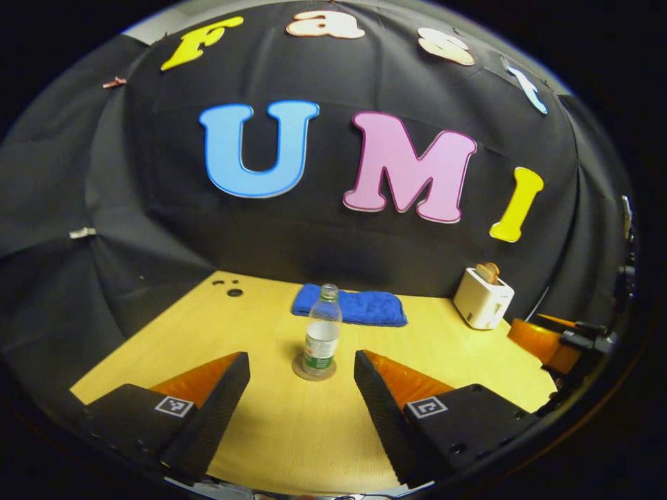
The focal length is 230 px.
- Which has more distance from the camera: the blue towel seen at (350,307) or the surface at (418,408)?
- the blue towel seen at (350,307)
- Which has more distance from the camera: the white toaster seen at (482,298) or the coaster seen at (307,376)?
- the white toaster
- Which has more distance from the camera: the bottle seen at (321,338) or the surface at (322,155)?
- the surface at (322,155)
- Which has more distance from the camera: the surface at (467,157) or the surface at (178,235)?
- the surface at (178,235)
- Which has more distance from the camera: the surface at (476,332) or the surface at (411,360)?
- the surface at (476,332)
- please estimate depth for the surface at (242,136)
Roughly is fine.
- approximately 48 cm
